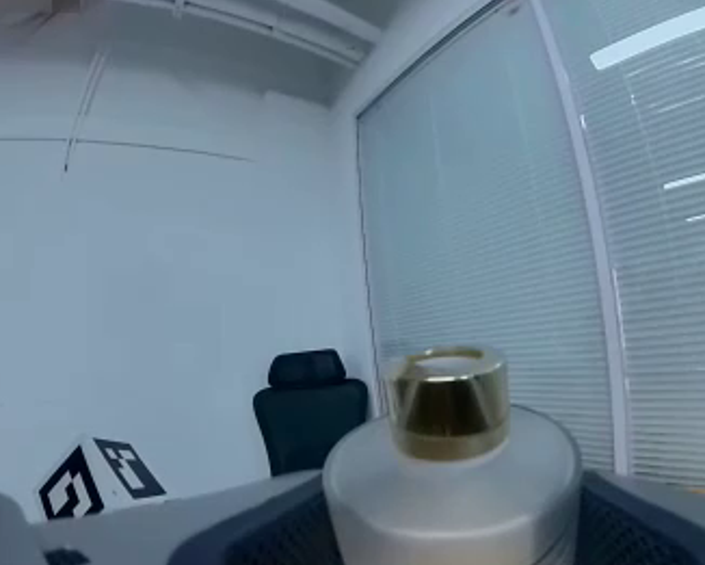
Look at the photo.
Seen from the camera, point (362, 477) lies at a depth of 69 millimeters.
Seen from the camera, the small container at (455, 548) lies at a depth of 48 millimeters.
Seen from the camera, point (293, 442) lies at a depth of 1394 millimeters.
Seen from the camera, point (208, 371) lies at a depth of 1447 millimeters.
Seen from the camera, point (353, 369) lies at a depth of 1654 millimeters.
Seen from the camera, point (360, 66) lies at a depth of 1710 millimeters.
